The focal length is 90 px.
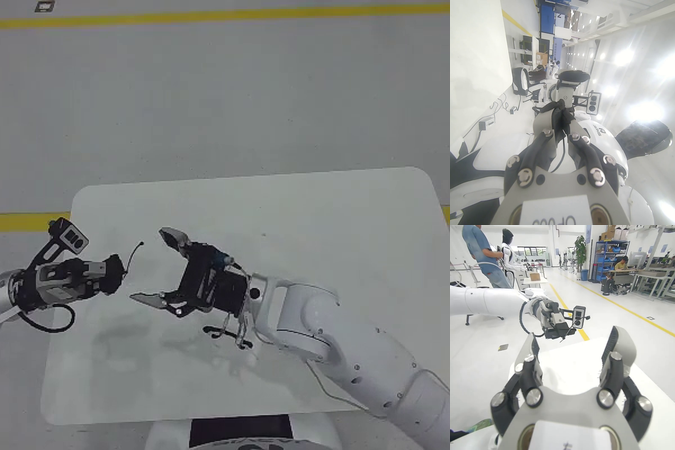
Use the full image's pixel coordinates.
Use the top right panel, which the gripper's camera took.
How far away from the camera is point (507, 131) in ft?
7.44

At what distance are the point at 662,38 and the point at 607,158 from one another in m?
5.00

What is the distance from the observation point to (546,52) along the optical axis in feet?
8.76

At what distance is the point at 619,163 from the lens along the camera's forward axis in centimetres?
36.6

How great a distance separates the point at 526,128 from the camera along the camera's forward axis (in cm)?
387.0

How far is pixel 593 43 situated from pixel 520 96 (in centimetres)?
543.5

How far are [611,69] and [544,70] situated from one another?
134.24 inches

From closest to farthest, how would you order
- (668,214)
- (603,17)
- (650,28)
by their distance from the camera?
(668,214) → (650,28) → (603,17)

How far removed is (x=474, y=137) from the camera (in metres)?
1.30

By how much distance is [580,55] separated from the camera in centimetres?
642.2

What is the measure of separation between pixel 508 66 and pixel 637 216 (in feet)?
3.13

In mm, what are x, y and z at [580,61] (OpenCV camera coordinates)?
(1226, -3506, 6529)

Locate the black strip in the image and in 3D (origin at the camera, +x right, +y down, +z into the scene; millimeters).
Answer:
[560,119], at (-3, 10, 124)

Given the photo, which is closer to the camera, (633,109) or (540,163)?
(540,163)

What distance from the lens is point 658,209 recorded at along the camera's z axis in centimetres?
254.8

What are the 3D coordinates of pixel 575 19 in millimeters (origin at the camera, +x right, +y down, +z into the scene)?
(733, -5404, 5480)

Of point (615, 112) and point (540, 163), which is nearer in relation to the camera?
point (540, 163)

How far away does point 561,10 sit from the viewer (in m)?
4.39
